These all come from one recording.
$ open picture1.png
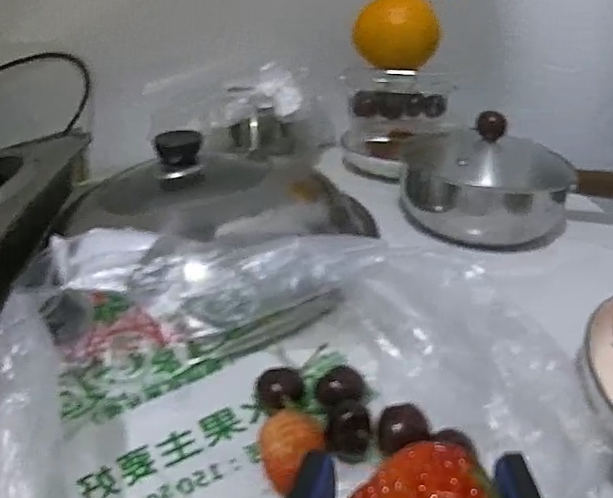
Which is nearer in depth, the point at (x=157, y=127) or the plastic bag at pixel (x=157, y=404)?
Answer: the plastic bag at pixel (x=157, y=404)
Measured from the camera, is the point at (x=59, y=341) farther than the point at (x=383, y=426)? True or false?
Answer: true
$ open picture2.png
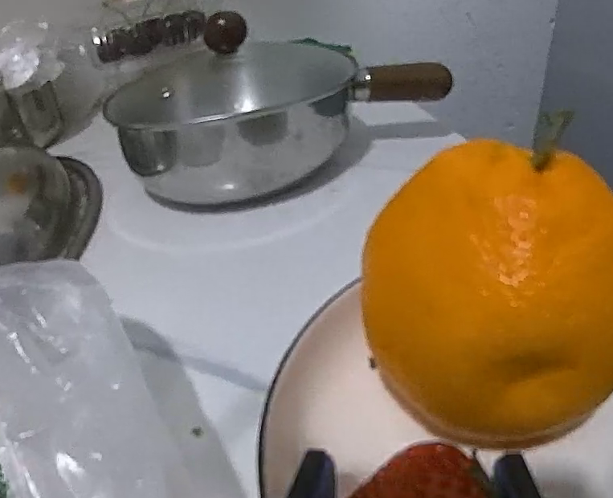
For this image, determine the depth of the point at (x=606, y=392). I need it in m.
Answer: 0.117 meters
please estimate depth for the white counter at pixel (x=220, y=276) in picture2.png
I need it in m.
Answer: 0.251 meters
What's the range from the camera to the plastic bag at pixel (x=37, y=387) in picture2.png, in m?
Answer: 0.129 meters
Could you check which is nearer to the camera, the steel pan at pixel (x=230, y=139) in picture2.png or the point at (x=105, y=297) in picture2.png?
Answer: the point at (x=105, y=297) in picture2.png
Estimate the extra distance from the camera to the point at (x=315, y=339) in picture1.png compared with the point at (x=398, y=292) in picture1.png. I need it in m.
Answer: 0.041 meters
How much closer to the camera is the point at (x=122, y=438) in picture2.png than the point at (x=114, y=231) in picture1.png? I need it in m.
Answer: 0.183 meters
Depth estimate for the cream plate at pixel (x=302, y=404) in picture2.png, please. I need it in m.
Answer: 0.152 meters
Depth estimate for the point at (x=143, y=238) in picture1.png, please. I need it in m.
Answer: 0.290 meters
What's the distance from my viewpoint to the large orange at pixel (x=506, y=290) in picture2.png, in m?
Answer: 0.108 meters
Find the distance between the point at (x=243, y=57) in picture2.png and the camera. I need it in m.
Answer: 0.306 meters
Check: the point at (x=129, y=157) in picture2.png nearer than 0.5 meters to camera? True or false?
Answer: true
